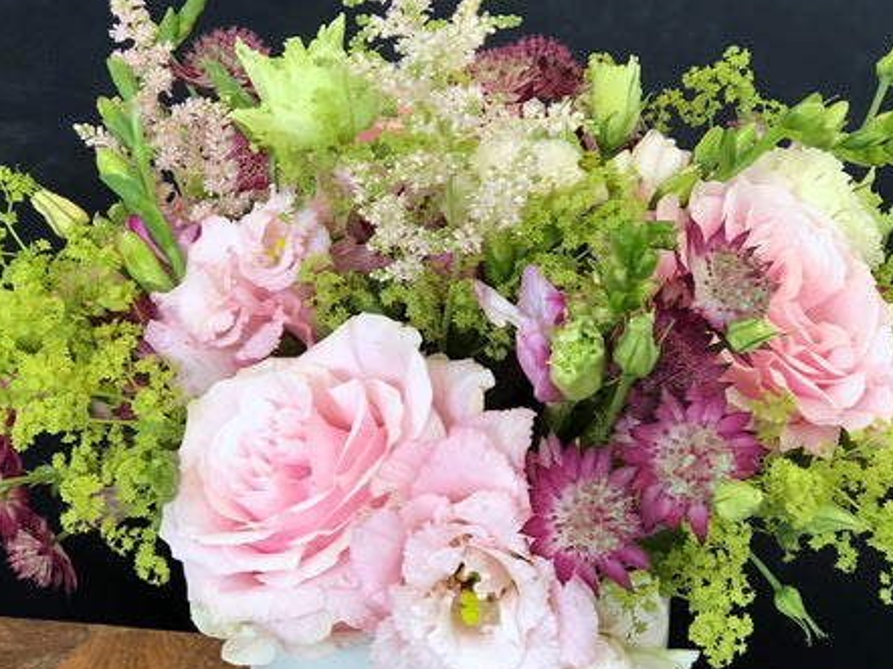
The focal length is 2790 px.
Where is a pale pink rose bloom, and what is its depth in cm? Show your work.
Position in the image: (302, 482)
Opposite edges: (205, 631), (403, 328)
Apparent span = √((403 - 205)² + (631 - 328)²) = 362 px
Real span ≈ 10.7 cm
Distance = focal length · real span / apparent span = 2790 · 10.7 / 362 = 82.5 cm
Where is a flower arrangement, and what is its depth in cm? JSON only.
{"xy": [473, 352], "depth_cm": 86.0}
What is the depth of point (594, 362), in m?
0.797
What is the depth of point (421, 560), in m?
0.804
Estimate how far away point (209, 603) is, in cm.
82.8
